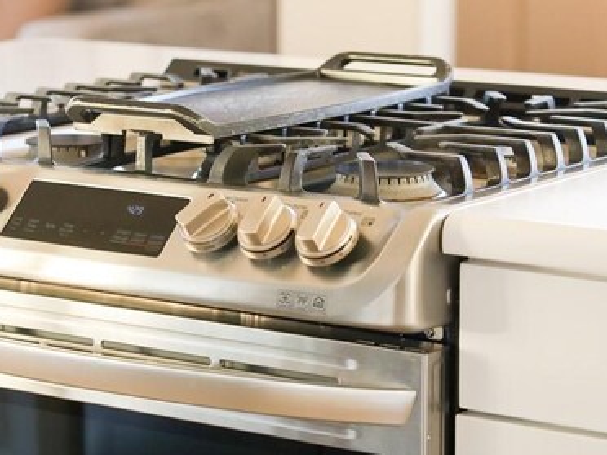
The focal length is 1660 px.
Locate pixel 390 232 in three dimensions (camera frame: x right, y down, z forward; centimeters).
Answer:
(7, 0, 125)

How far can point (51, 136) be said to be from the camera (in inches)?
59.5

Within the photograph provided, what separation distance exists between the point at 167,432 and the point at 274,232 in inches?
8.9

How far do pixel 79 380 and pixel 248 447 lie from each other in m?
0.16

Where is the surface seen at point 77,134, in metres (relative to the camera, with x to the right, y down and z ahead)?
(-0.21, -0.09, 1.56)

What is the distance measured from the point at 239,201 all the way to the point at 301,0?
2.41 meters

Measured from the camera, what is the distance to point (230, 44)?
452 cm

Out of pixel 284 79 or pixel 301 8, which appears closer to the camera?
pixel 284 79

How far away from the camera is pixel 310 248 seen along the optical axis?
124 centimetres

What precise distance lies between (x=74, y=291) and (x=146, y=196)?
113 millimetres

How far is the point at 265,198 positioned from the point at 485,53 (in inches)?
94.4

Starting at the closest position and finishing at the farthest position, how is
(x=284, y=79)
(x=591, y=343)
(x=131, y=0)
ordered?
(x=591, y=343)
(x=284, y=79)
(x=131, y=0)

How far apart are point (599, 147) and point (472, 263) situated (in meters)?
0.28

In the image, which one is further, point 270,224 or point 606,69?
point 606,69

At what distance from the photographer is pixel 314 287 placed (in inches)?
49.4

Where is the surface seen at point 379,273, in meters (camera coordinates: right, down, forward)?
(0.06, 0.03, 1.23)

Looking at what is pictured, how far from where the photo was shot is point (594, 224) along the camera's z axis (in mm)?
1226

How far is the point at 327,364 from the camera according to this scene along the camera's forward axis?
128 centimetres

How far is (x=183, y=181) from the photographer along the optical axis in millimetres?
1372

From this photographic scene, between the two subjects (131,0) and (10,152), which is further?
(131,0)

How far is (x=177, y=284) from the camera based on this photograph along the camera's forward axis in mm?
1320

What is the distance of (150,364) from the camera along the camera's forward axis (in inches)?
53.4

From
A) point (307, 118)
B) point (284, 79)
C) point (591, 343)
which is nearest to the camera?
point (591, 343)
